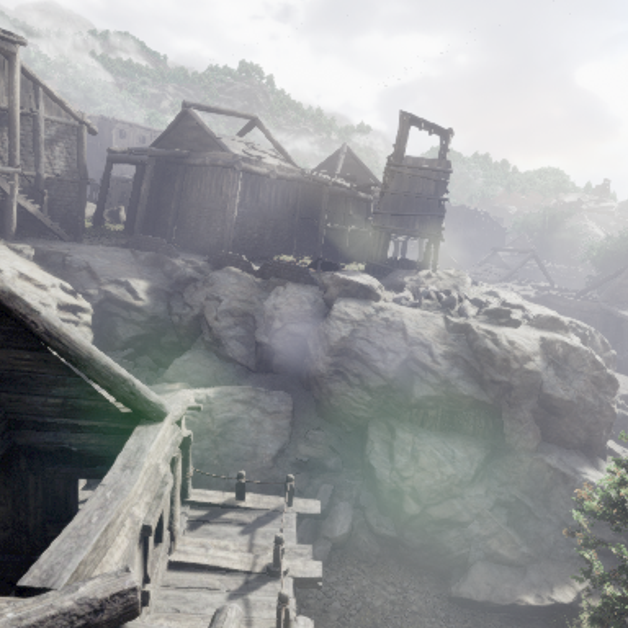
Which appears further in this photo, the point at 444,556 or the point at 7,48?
the point at 7,48

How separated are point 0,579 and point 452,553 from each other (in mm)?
10675

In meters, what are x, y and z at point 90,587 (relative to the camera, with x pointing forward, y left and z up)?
(4.81, 1.84, -2.30)

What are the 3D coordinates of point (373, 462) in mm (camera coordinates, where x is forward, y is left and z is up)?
(16139, -1921, -4498)

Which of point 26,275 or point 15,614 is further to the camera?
point 26,275

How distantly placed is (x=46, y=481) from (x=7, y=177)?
19096 millimetres

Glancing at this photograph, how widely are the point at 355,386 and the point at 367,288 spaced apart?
4.16 meters

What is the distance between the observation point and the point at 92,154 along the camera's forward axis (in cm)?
5874

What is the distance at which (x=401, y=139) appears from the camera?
2693 cm

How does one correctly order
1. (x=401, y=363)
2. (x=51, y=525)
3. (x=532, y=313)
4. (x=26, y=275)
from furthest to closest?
(x=532, y=313) > (x=26, y=275) > (x=401, y=363) > (x=51, y=525)

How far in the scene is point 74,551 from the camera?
19.4ft

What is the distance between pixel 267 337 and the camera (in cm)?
2112

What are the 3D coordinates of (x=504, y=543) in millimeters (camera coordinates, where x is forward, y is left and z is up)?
(14736, -5514, -6552)

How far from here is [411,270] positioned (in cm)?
2613

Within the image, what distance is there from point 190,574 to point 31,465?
3389 millimetres

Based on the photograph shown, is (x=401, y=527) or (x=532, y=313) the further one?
(x=532, y=313)

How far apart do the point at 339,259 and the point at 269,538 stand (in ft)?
76.3

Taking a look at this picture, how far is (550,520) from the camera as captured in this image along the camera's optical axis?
1536cm

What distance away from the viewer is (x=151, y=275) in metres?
26.8

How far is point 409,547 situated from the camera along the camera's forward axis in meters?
15.1

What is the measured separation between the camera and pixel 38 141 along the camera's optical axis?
27338 mm

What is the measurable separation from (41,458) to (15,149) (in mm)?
19566

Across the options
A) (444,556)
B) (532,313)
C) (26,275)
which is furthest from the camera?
(532,313)
